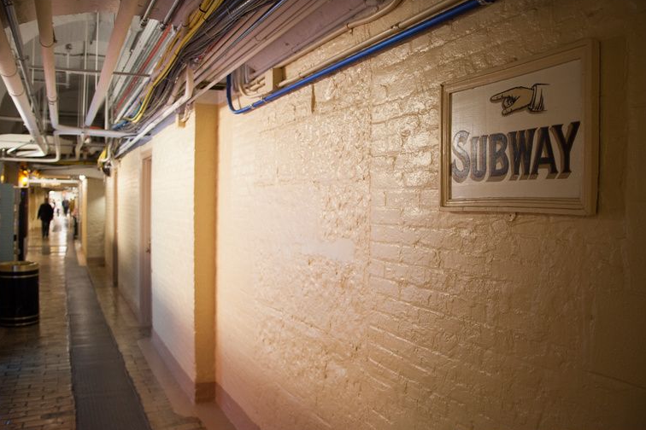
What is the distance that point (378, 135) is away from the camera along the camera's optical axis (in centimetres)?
224

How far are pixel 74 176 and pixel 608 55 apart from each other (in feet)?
65.0

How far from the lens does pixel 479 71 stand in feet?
5.63

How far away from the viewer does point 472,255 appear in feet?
5.66

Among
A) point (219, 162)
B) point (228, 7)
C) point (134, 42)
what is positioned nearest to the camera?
point (228, 7)

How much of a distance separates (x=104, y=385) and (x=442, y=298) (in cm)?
431

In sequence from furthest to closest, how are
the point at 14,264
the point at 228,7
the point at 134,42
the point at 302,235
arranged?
the point at 14,264
the point at 134,42
the point at 302,235
the point at 228,7

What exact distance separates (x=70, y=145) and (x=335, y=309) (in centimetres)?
1136

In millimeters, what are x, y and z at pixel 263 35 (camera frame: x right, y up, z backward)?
(-341, 1031, -2782)

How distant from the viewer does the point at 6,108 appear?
9.49 metres

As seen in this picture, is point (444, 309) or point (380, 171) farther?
point (380, 171)

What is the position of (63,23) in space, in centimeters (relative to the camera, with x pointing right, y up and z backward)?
(-298, 221, -557)

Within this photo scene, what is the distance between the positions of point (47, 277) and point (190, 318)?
8465 mm

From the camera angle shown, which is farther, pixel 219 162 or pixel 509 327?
pixel 219 162

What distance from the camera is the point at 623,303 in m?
1.28

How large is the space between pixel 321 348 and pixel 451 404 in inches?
42.1

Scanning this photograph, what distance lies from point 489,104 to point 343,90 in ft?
3.47

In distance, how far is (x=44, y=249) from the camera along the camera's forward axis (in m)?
16.7

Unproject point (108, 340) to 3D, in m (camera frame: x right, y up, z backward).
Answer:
(-2.87, -1.69, -6.51)

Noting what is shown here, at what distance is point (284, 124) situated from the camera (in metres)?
3.24

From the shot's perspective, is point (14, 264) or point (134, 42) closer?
point (134, 42)

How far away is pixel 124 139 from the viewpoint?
8750mm

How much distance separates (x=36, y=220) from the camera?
3111cm
